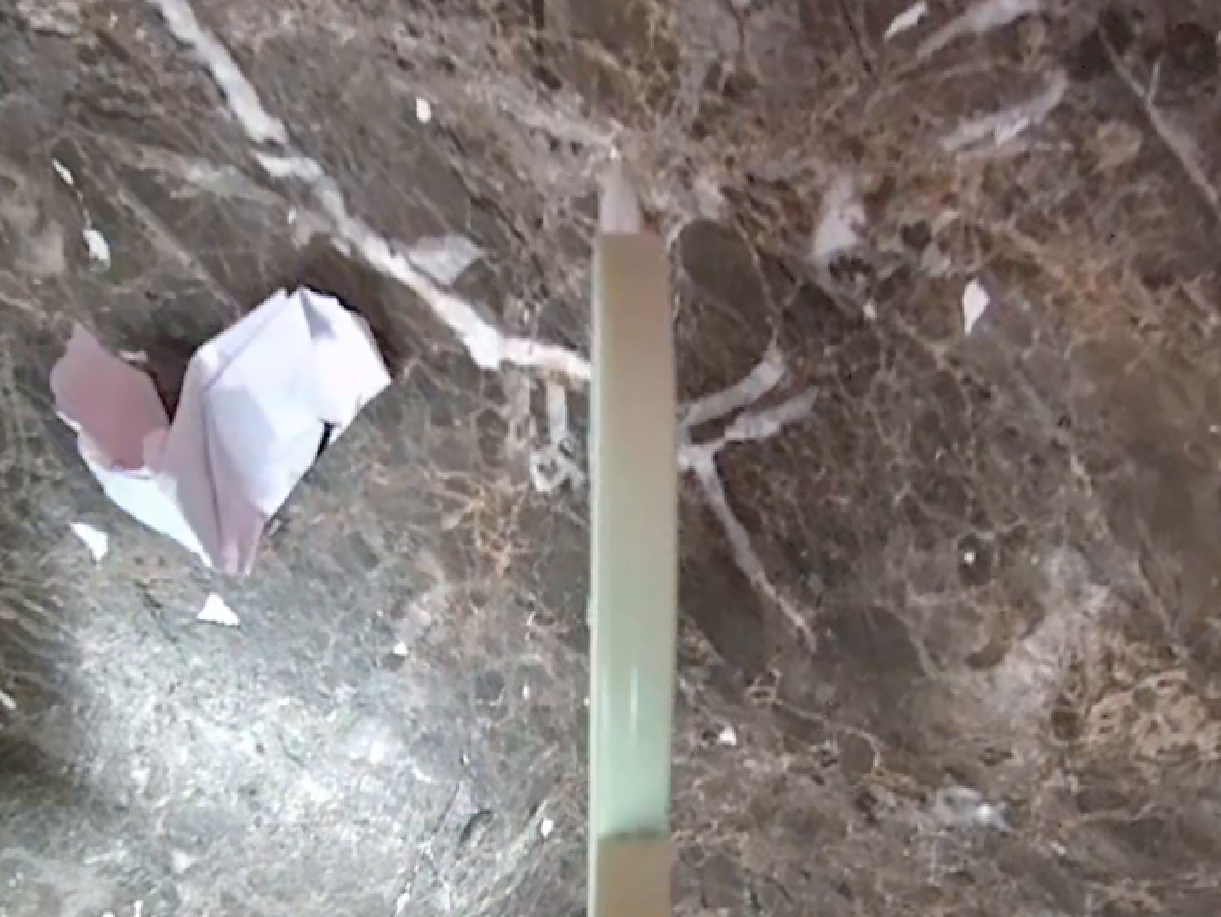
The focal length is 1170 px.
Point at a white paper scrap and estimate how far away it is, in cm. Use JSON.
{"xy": [287, 373], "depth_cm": 22.0}
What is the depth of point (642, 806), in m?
0.10
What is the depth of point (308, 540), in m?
0.24
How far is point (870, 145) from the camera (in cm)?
21.9
